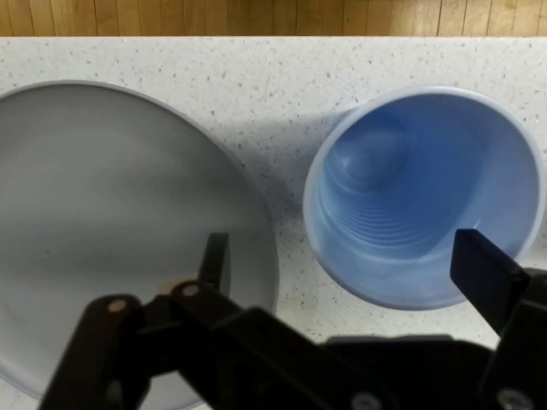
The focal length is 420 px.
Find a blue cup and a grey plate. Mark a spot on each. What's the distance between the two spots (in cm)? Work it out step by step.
Blue cup: at (427, 167), depth: about 25.9 cm
Grey plate: at (80, 194), depth: about 29.9 cm
Gap across the image: about 23.3 cm
Depth gap = 29.9 - 25.9 = 4.0 cm
Distance = sqrt(gap across the image^2 + depth gap^2) = sqrt(23.3^2 + 4.0^2) = 23.6 cm
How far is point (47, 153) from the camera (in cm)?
28.9
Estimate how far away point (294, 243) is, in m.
0.303
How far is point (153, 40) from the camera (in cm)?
26.8
